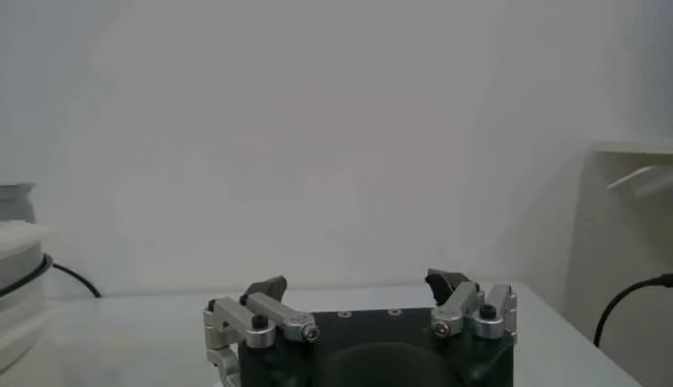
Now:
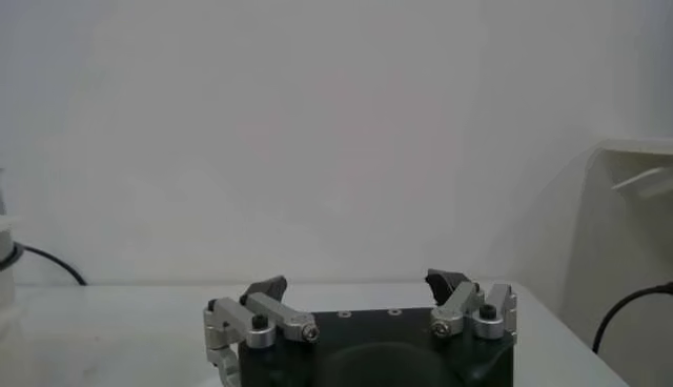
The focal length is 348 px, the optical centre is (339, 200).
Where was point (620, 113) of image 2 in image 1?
[611, 115]
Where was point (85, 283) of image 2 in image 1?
[100, 295]
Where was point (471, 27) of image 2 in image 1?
[465, 39]
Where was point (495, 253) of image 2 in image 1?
[497, 254]
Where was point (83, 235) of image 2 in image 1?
[98, 248]
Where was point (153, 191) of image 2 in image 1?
[164, 204]
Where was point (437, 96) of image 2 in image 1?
[435, 104]
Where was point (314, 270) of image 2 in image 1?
[322, 276]
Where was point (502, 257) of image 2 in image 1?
[503, 257]
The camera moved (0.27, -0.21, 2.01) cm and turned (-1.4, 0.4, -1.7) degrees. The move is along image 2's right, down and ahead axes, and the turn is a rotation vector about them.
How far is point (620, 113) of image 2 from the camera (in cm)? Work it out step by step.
In image 1: (611, 115)
Lens distortion: small
Without the rotation = (611, 115) rotated by (1.4, -0.4, 1.7) degrees = (611, 115)
Parallax in x = 611 - 620 = -9 px, too small to triangulate
Depth by eye ≈ 49.3 cm
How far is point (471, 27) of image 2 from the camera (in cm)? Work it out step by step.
In image 1: (465, 39)
Lens distortion: small
Without the rotation = (465, 39) rotated by (1.4, -0.4, 1.7) degrees = (469, 33)
Parallax in y = 33 - 27 = 6 px, too small to triangulate
Depth by eye ≈ 47.5 cm
